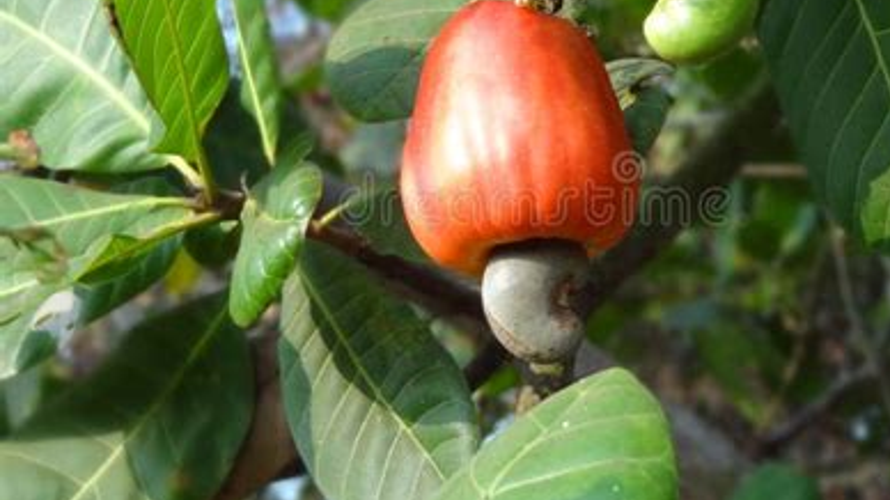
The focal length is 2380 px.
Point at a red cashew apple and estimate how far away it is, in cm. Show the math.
Pixel: (517, 166)
Edges: (503, 1), (535, 358)
Size in pixels = sqrt((535 - 503)**2 + (358 - 1)**2) = 358 px
Physical size ~ 9.3 cm
Distance = focal length * physical size / size in pixels = 2380 * 9.3 / 358 = 61.8 cm
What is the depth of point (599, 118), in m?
0.620
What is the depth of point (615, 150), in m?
0.622
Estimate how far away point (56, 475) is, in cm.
73.2
